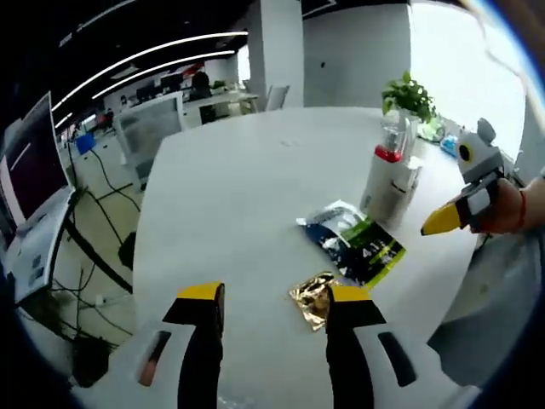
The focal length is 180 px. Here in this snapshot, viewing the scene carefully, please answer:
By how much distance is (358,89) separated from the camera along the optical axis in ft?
7.223

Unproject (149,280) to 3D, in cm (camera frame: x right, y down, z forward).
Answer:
(-19.6, 11.8, 21.2)

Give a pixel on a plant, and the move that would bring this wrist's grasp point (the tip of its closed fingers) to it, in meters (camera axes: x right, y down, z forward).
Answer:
(410,94), offset (0.794, -0.700, 0.564)

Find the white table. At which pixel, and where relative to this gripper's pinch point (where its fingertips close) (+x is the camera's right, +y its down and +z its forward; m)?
(238, 196), offset (-0.072, -0.067, 0.235)

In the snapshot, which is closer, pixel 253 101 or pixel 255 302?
pixel 255 302

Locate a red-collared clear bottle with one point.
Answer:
(391,141)

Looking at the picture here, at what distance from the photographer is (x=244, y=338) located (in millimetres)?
161

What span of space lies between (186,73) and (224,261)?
17.010 feet

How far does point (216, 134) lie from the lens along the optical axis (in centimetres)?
72.1

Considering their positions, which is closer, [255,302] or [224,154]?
[255,302]

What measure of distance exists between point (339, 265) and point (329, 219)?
0.089 meters

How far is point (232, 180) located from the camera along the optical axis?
0.410 meters

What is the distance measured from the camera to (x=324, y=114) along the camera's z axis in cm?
94.2

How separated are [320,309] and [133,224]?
191.2 cm

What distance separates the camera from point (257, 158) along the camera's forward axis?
49.3cm

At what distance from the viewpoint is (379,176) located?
0.239m

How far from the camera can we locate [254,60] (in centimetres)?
226.4

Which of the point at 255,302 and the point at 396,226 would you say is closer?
the point at 255,302

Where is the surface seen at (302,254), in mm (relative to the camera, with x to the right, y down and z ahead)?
(38, 71, 249)

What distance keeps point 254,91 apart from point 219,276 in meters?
3.169
